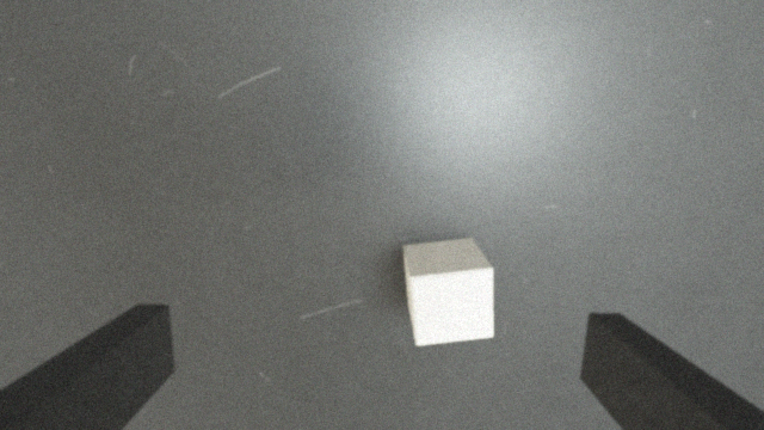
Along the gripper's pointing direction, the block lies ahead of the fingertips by 6.5 centimetres.
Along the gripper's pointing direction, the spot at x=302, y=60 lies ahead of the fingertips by 8.3 centimetres.
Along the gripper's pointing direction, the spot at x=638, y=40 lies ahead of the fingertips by 8.8 centimetres.
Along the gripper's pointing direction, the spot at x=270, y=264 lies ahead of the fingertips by 9.6 centimetres.
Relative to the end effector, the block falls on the right.
